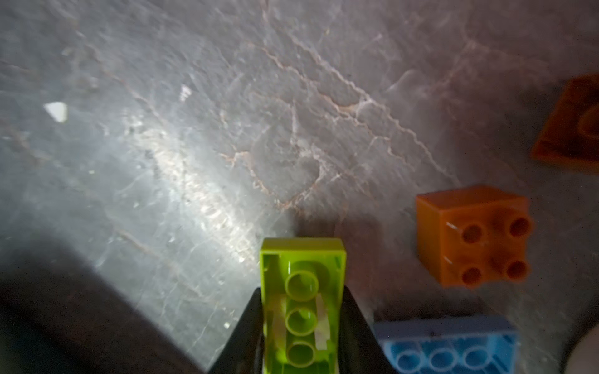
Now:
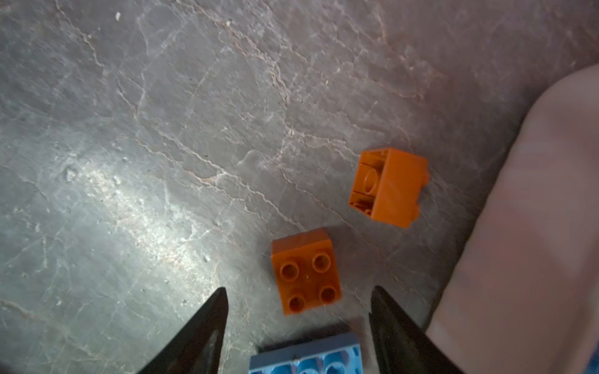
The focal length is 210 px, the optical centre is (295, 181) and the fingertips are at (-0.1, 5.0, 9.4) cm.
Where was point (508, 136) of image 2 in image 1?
out of view
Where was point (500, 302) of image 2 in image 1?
out of view
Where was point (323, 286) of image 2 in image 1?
[512, 258]
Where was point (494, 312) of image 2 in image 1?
out of view
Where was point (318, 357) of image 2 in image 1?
[462, 338]
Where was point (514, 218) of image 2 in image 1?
out of view
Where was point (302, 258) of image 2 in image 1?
[493, 218]
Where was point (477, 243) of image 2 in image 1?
out of view
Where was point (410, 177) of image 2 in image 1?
out of view
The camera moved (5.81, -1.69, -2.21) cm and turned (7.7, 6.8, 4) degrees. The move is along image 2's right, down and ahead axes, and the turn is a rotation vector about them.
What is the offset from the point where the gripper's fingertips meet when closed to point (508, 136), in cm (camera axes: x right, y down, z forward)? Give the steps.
Same point in image 1: out of view, so can't triangulate
Depth by eye: about 13.2 cm
Right of the camera = (x - centre x) * depth / focal length = (508 - 295) * 13.2 / 210 = 13.4 cm
Down from the camera = (y - centre y) * depth / focal length = (136 - 181) * 13.2 / 210 = -2.8 cm
From the fingertips = (right, down, depth) - fingertips = (13.4, -2.8, 13.2) - (-0.1, 5.0, 9.4) = (13.5, -7.8, 3.8) cm
Between the fingers? no
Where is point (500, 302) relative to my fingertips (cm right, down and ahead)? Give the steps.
Same point in image 1: out of view, so can't triangulate
Depth by eye: about 9.8 cm
Right of the camera: about 9.6 cm
Down from the camera: about 5.3 cm
From the fingertips = (right, down, depth) - fingertips = (9.6, 5.3, 9.8) - (-0.1, 5.0, 9.4) = (9.7, 0.3, 0.4) cm
Between the fingers? no
